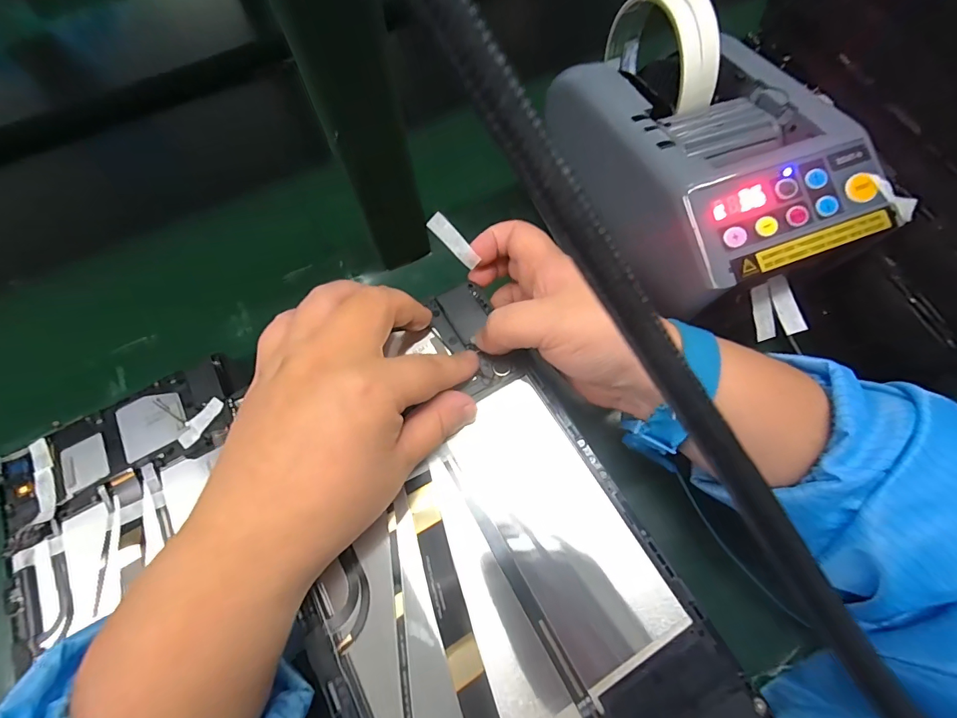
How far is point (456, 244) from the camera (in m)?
0.231
